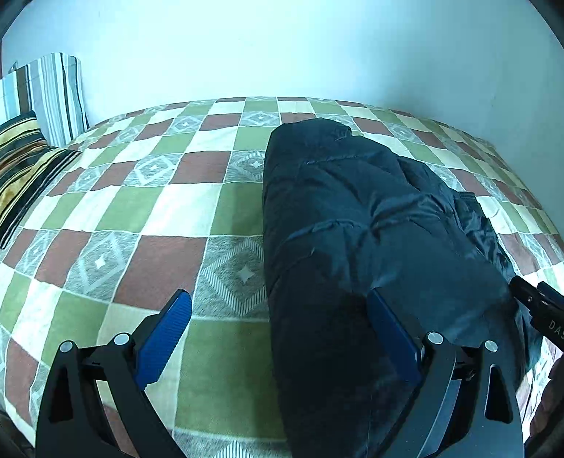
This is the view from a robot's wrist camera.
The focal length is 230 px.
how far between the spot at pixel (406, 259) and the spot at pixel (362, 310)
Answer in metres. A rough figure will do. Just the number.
0.05
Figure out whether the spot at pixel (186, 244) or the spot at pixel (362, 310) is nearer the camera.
spot at pixel (362, 310)
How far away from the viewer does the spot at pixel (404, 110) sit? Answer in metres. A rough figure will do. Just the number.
0.68
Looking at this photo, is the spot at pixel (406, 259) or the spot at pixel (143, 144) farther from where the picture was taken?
spot at pixel (143, 144)
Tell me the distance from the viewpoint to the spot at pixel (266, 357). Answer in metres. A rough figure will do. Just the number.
0.17
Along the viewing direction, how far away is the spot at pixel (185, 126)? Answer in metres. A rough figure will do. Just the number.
0.49
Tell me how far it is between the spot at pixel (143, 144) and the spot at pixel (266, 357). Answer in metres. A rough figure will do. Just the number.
0.52
